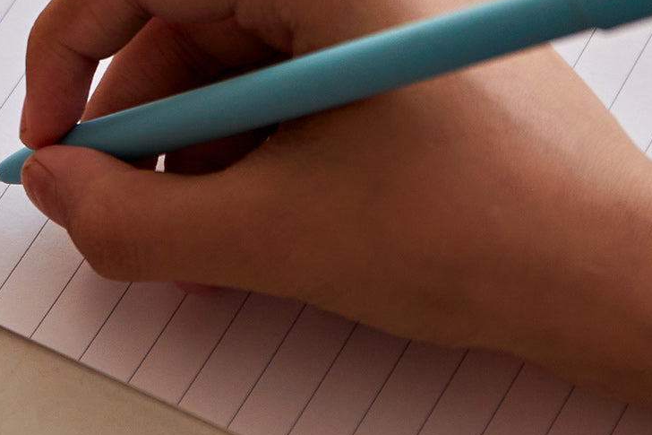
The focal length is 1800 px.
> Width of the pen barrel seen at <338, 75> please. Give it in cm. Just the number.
1.0
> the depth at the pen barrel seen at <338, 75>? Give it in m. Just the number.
0.303
